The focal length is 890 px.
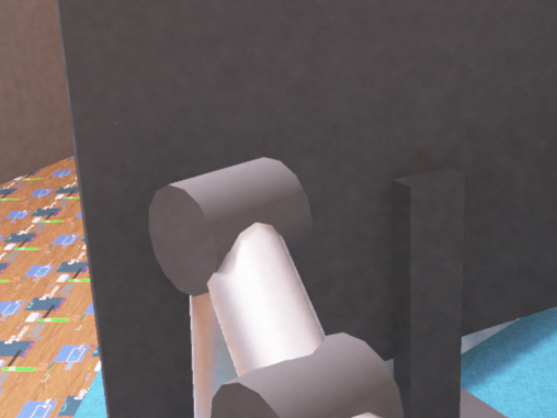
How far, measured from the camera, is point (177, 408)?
2.306 feet

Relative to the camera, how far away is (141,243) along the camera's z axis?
650 mm

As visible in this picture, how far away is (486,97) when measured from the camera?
77.3 cm

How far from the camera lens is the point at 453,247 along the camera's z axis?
76.4 cm

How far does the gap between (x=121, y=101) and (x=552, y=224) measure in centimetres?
44.5

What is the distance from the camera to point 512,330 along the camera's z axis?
108.8cm

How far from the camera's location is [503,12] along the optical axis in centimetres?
75.8

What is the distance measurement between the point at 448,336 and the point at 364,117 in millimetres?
213

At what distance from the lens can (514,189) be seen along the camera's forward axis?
818 mm

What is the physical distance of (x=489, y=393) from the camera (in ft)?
3.132

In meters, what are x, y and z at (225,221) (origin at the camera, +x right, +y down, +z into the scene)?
(-0.031, 0.007, 0.517)

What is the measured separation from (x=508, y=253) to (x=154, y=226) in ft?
1.321

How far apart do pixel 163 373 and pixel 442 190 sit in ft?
0.885

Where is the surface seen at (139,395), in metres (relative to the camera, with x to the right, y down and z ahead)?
(-0.107, 0.143, 0.683)

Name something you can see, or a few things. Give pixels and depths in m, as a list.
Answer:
- monitor [373,150]: 0.730 m
